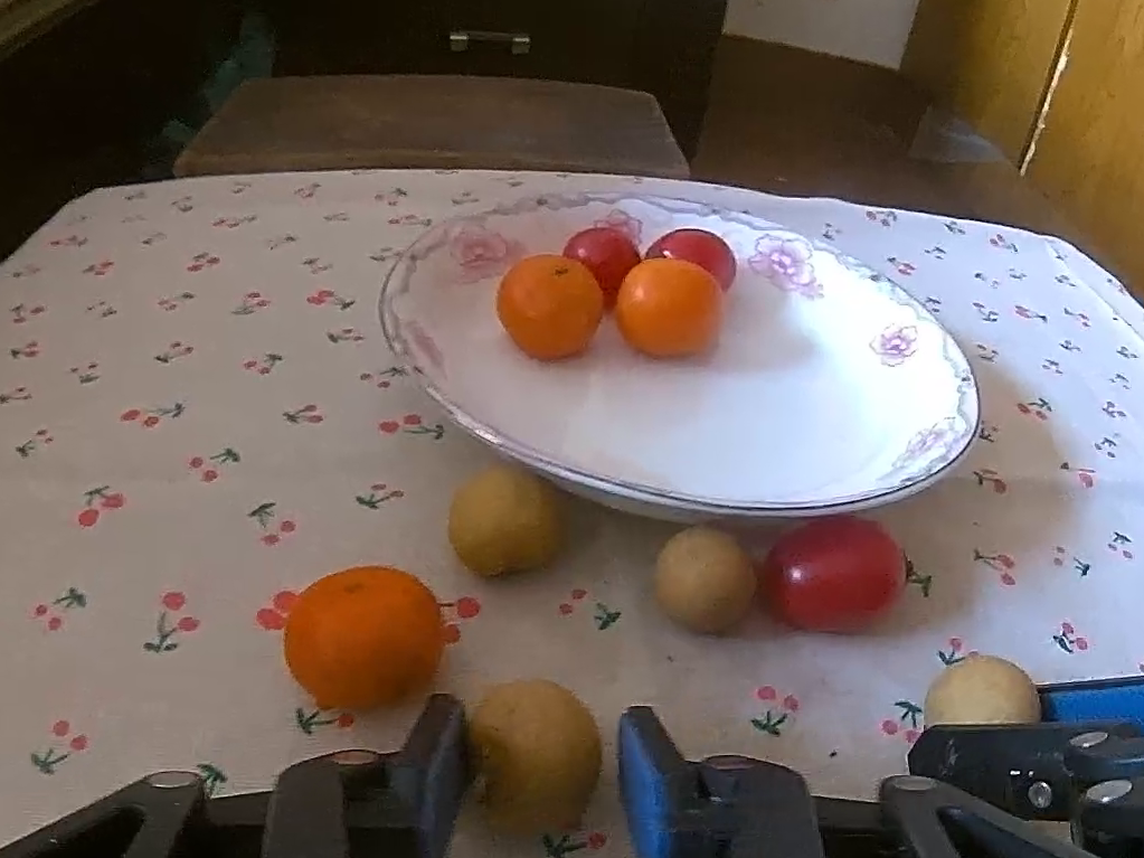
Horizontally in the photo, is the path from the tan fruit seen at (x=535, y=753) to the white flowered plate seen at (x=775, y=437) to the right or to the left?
Right
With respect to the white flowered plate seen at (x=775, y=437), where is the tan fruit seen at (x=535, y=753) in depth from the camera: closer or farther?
Closer
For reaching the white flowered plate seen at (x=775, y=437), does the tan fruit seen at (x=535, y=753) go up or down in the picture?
Up
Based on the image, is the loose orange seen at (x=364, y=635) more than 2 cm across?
Yes
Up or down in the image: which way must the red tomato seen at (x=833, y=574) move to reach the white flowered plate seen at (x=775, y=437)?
Up
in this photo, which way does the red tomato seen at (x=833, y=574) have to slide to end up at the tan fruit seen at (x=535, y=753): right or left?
Left
